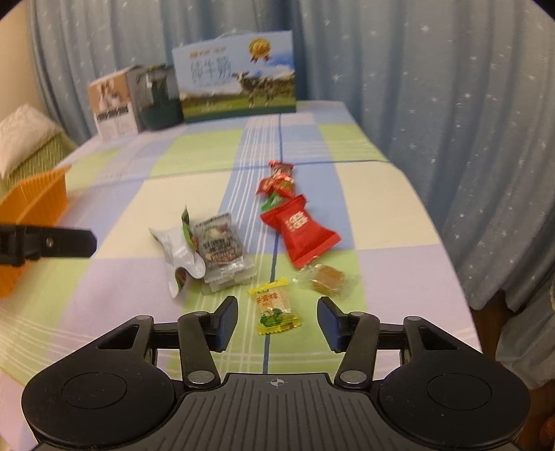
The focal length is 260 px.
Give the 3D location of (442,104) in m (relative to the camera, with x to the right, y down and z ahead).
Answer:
(0.470, -0.383, 0.551)

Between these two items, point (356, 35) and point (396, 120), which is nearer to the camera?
point (356, 35)

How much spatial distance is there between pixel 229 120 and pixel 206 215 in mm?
355

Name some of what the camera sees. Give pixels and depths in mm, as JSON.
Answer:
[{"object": "yellow candy", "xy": [276, 307], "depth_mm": 189}]

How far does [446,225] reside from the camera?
0.910 meters

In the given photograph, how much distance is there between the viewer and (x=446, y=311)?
17.9 centimetres

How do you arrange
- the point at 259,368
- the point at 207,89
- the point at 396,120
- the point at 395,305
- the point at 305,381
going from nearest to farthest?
the point at 305,381 → the point at 259,368 → the point at 395,305 → the point at 207,89 → the point at 396,120

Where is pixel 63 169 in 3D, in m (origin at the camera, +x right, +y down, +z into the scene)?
(-0.373, -0.124, 0.327)

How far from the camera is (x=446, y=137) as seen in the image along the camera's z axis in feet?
2.049

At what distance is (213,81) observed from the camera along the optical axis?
50.4cm

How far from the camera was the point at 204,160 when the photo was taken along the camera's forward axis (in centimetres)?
40.3

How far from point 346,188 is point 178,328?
27.9 centimetres

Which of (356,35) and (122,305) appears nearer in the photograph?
(122,305)

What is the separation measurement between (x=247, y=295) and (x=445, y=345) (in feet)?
0.543

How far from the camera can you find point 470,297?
0.916 metres

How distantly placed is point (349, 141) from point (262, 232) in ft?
0.859

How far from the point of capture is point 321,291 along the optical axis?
20.7 cm

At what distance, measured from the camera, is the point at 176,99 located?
1.790 feet
